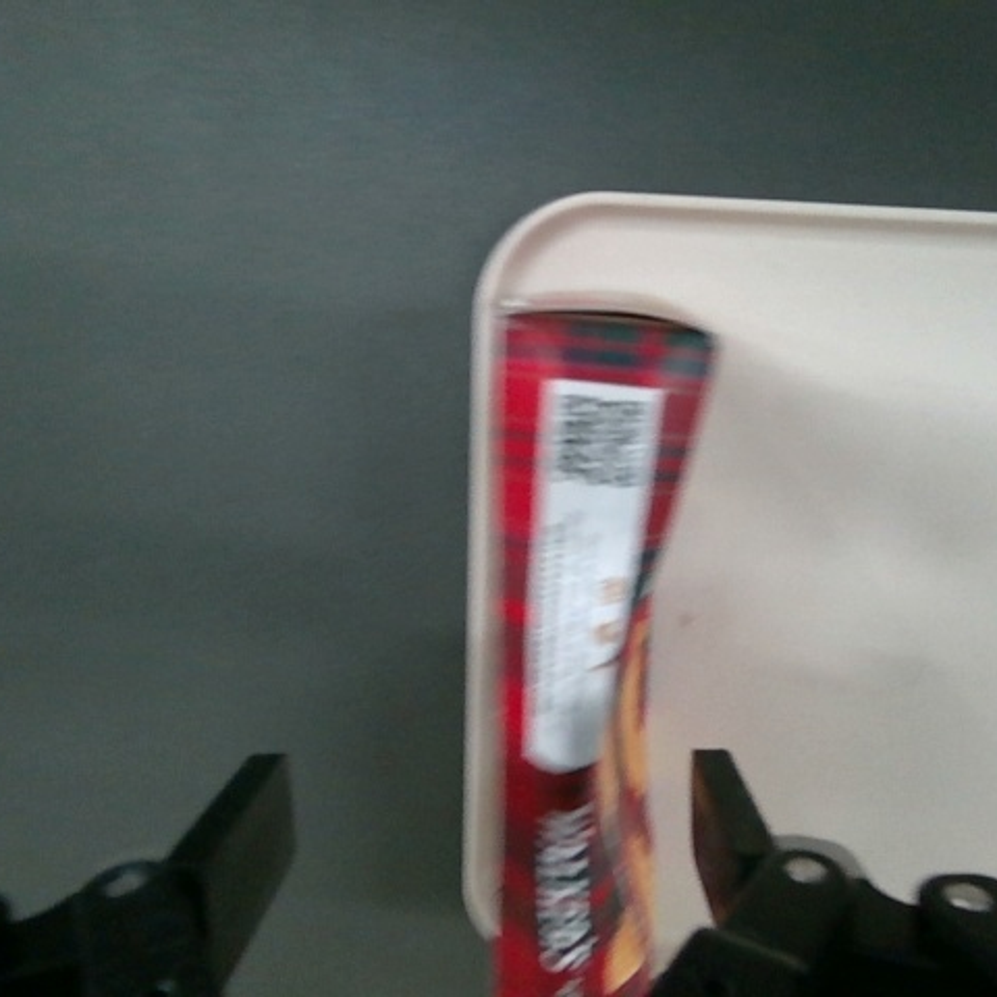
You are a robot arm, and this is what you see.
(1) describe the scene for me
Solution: A red plaid package with a white label lies along the left edge of a pale tray, which sits on a dark grey-green surface. Black gripper fingers show at the bottom left and bottom right. The image is a bit blurry.
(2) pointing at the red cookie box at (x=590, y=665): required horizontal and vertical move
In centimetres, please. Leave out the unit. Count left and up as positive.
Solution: [-2.1, 2.6]
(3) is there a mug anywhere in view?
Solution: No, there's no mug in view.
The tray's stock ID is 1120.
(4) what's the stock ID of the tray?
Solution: The tray's stock ID is 1120.
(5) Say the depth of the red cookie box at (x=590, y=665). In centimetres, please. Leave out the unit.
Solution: 14.9
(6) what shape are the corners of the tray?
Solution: The tray's corners are rounded.
